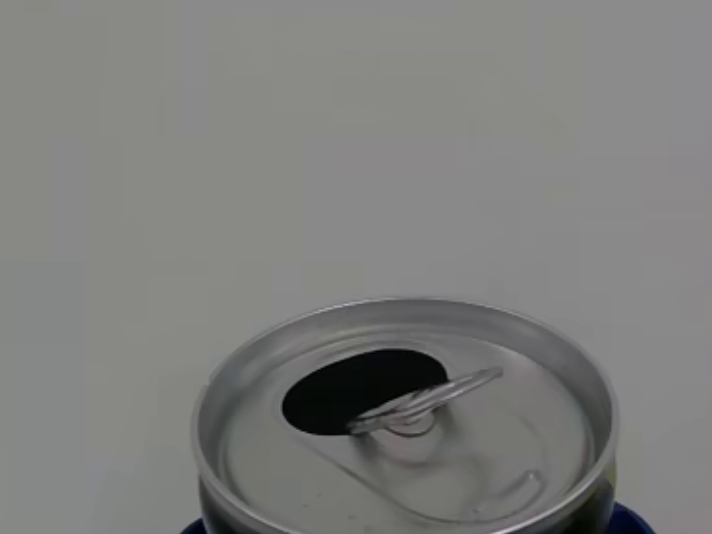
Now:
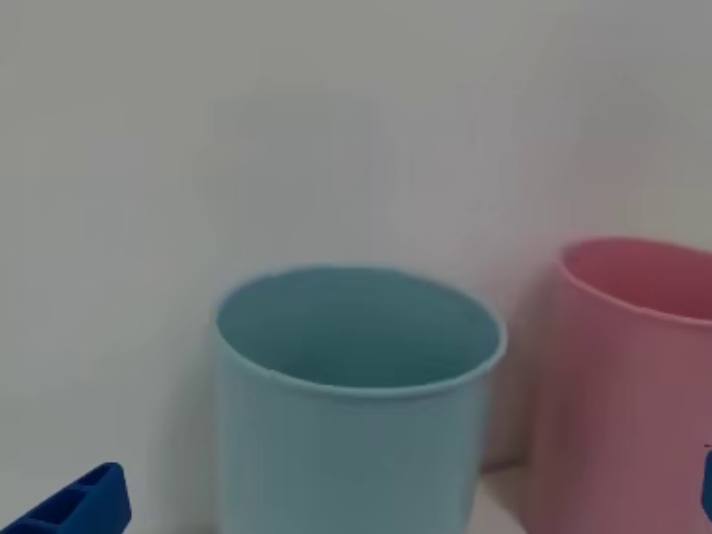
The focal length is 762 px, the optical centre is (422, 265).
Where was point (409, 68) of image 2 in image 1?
[625, 309]
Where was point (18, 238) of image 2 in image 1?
[143, 417]
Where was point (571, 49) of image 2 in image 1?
out of view
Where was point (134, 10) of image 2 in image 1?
[324, 197]
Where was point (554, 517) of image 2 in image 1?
out of view
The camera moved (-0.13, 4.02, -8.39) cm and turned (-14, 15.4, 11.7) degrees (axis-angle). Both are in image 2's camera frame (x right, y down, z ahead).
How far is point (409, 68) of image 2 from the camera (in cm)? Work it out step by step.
Same point in image 1: (625, 309)
Lens distortion: small
Without the rotation = (625, 309) rotated by (14, -15.4, -11.7) degrees = (403, 102)
Shift in y = 102 − 68 = 34 px
Pixels from centre = 102 − 265 = -163 px
Depth = (focal length × move down − pixels from centre × move ahead) ÷ shift = (762 × 4.02 − (-163) × (-8.39)) ÷ 34 = (3063.24 − 1367.57) ÷ 34 = 1695.67 ÷ 34 = 49.9 cm
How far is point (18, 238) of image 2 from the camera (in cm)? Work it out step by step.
Same point in image 1: (143, 417)
Lens distortion: small
Without the rotation = (143, 417) rotated by (14, -15.4, -11.7) degrees = (-84, 319)
Shift in x = -84 − 18 = -102 px
Pixels from centre = -84 − 422 = -506 px
Depth = (focal length × move right − pixels from centre × move ahead) ÷ shift = (762 × (-0.13) − (-506) × (-8.39)) ÷ (-102) = (-99.06 − 4245.34) ÷ (-102) = -4344.4 ÷ (-102) = 42.6 cm
